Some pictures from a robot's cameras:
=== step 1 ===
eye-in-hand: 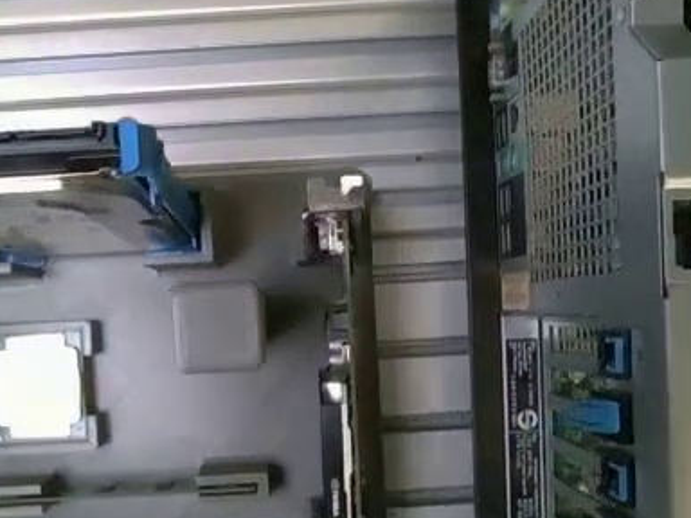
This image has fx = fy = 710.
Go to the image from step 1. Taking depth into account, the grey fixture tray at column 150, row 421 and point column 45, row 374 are 57 mm apart.
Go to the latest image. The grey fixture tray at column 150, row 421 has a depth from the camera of 348 mm.
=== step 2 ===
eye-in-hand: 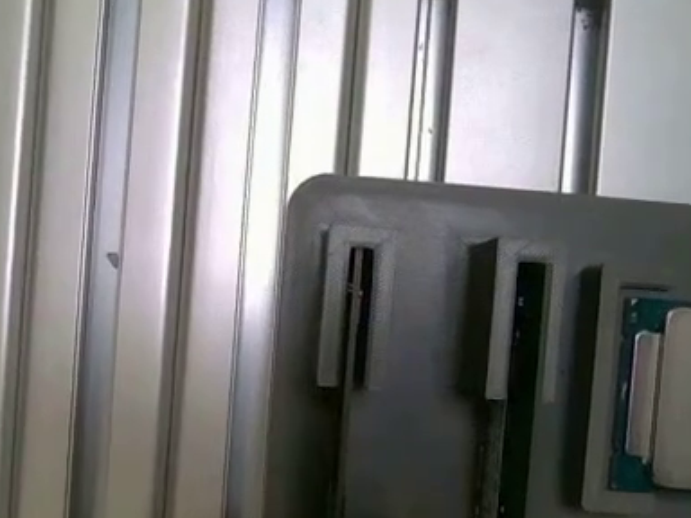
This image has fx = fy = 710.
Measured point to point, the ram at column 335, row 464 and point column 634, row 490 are 70 mm apart.
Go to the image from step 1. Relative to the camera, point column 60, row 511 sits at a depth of 341 mm.
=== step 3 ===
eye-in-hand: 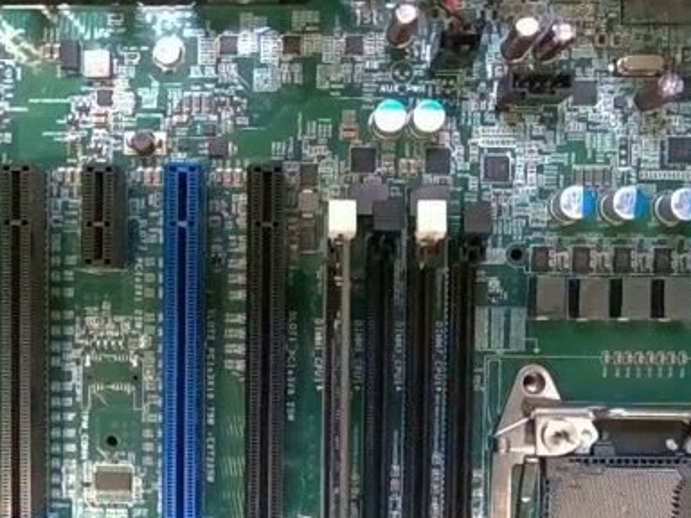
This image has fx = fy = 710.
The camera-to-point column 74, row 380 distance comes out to 176 mm.
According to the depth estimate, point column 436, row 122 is 177 mm from the camera.
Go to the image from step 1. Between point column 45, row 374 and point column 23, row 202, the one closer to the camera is point column 23, row 202.
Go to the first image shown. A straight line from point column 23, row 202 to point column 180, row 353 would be 72 mm long.
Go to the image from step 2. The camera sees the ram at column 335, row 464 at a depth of 168 mm.
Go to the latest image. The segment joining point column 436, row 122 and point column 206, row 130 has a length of 57 mm.
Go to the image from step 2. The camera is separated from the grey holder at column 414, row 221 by 178 mm.
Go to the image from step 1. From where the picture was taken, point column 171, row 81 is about 378 mm away.
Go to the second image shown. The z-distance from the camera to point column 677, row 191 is 192 mm.
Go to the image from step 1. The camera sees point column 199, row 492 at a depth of 333 mm.
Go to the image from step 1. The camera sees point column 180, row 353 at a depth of 220 mm.
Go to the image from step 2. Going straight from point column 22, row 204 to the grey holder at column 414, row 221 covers 100 mm.
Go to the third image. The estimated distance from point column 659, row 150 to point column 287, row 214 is 95 mm.
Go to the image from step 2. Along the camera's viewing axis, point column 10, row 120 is 179 mm out.
